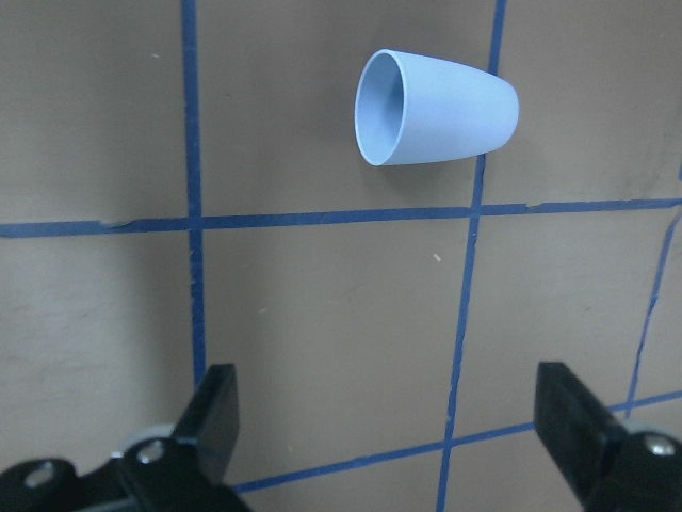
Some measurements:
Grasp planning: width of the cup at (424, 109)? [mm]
I'd estimate 69 mm.

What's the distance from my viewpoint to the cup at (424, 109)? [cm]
Around 32.4 cm.

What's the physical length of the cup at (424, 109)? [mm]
It comes to about 120 mm.

